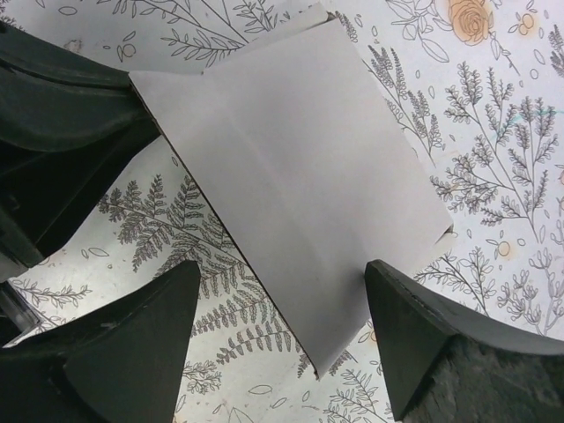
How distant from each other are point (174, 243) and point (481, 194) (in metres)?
0.182

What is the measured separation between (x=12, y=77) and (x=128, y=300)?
5.6 cm

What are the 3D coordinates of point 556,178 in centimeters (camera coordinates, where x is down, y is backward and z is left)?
(-2.1, -24.4, -17.8)

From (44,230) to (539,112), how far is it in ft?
0.900

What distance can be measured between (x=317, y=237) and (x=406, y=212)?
0.168 feet

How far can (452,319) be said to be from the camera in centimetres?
8.2

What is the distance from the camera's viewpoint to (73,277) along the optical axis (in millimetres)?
180

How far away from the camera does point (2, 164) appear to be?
76 millimetres

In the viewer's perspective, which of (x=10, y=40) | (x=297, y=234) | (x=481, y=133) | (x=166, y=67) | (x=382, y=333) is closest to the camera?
(x=10, y=40)

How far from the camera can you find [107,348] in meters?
0.070

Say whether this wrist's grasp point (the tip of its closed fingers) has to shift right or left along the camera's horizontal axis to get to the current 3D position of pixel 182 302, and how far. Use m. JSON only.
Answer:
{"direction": "left", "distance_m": 0.031}

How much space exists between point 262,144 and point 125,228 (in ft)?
0.288

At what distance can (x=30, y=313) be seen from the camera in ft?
0.379

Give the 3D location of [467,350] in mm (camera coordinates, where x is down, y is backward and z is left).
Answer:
(24, -64, -32)

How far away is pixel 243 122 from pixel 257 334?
117mm

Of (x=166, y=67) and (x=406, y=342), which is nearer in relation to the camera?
(x=406, y=342)

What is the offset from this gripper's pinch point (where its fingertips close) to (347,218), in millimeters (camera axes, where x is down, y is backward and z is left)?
(-17, -4, -26)

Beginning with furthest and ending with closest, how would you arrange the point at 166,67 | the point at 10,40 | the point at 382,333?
the point at 166,67
the point at 382,333
the point at 10,40

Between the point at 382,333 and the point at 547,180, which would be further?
the point at 547,180

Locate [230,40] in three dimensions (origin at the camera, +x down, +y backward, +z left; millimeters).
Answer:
(-86, -192, 26)

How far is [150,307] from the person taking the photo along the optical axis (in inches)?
3.62

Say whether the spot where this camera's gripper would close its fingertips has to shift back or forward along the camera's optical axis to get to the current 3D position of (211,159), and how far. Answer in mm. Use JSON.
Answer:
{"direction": "back", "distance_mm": 20}

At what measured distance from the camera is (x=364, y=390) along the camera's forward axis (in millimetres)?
218

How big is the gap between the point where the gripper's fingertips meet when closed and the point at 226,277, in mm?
57

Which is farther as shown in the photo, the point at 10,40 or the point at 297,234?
the point at 297,234

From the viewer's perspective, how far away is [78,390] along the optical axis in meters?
0.060

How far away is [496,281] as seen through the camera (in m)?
0.236
